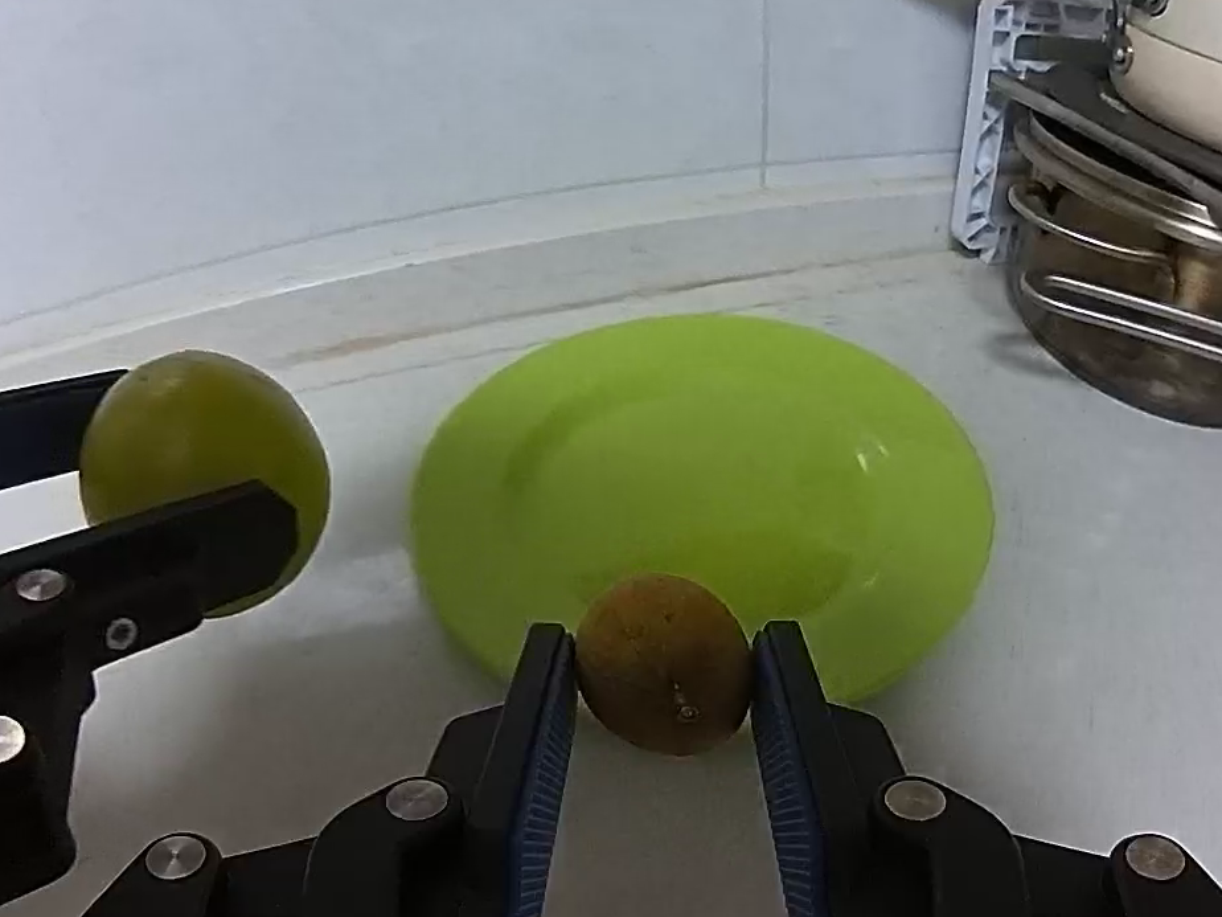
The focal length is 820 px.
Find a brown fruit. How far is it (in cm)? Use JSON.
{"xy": [668, 682], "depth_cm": 10.9}
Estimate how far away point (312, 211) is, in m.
0.38
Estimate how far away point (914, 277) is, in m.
0.47
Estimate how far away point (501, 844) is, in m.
0.07
